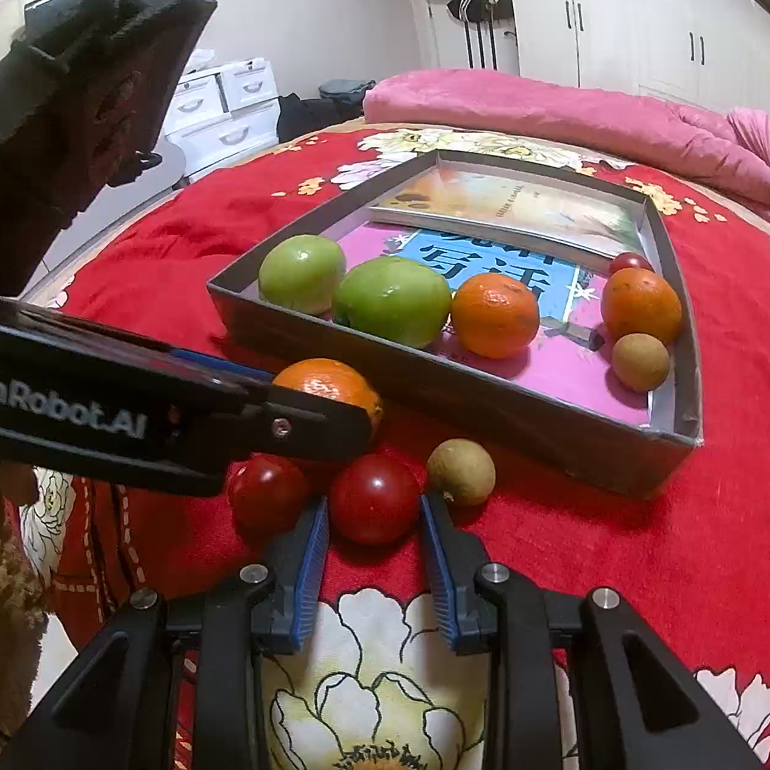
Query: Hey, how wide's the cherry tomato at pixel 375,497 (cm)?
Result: 2.8 centimetres
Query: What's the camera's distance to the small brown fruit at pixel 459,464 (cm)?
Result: 11.4 centimetres
